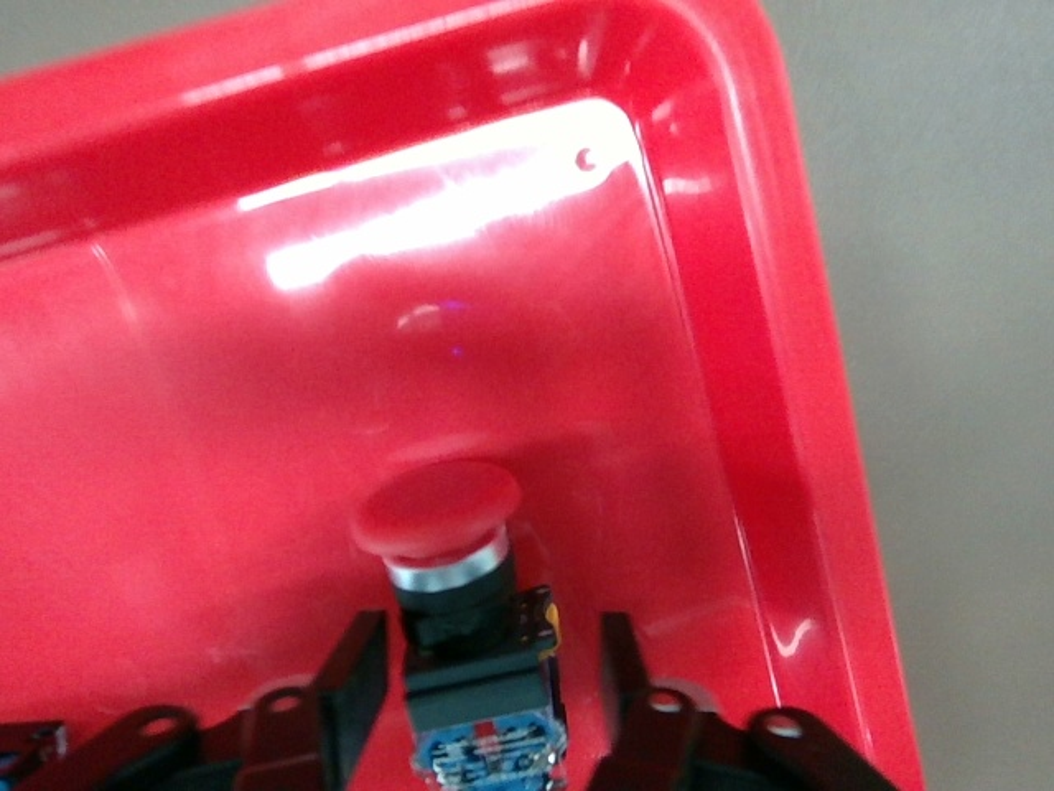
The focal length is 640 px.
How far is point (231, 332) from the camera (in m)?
0.155
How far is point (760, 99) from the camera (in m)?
0.128
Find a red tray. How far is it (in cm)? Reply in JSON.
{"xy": [326, 246], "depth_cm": 15.3}
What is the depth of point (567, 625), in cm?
17.9
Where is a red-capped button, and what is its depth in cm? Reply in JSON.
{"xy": [445, 506], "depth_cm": 14.3}
